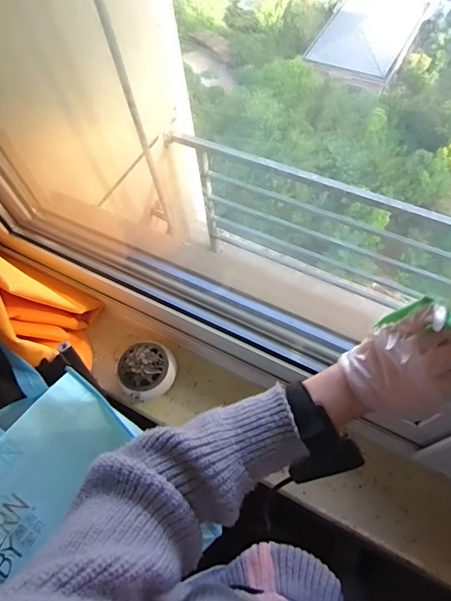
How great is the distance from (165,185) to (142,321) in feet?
3.370

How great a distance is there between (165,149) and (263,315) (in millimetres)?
1074

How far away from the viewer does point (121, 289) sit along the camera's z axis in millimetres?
740

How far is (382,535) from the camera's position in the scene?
0.533m

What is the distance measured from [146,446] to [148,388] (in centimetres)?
24.0

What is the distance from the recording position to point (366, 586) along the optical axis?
1041mm

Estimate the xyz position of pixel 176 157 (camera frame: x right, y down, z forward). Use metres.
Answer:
(-0.188, -0.544, 1.557)

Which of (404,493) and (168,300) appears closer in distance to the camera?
(404,493)

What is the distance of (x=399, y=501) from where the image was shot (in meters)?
0.552

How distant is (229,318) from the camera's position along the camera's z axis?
690 millimetres

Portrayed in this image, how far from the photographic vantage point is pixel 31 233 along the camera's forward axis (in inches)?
29.25

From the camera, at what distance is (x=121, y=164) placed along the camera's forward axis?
51.10 inches

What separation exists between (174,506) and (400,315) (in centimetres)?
24.3

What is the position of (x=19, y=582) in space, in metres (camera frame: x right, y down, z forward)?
(-0.118, 0.162, 0.235)

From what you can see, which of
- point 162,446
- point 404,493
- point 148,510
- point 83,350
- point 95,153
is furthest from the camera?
point 95,153

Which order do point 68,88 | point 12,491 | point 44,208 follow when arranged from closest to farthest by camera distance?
point 12,491 → point 44,208 → point 68,88

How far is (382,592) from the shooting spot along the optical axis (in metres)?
1.019

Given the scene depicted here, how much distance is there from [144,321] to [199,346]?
106 mm

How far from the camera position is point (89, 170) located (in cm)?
117.9

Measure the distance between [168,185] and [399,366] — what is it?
1423 millimetres

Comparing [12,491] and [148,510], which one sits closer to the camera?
[148,510]

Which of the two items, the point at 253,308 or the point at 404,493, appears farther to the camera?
the point at 253,308

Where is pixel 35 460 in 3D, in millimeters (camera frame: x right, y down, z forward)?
(-226, 190, 486)
